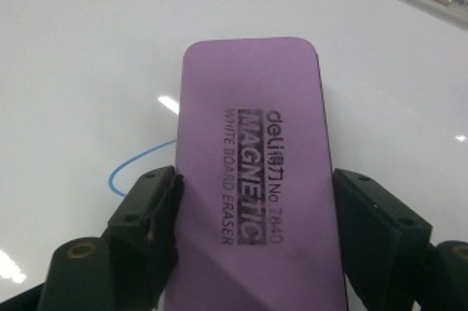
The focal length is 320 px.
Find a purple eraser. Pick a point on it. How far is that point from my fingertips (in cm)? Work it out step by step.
Where the fingertips would meet: at (246, 195), depth: about 11.2 cm
Purple eraser: at (254, 294), depth: about 7.9 cm
Ahead = object depth - fingertip depth = 7.9 - 11.2 = -3.3 cm
Right of the fingertips: about -0.1 cm
Down from the fingertips: about 2.3 cm
Total distance = sqrt(ahead^2 + right^2 + down^2) = sqrt((-3.3)^2 + (-0.1)^2 + 2.3^2) = 4.0 cm
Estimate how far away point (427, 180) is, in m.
0.130
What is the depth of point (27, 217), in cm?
13.0
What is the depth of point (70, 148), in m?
0.141
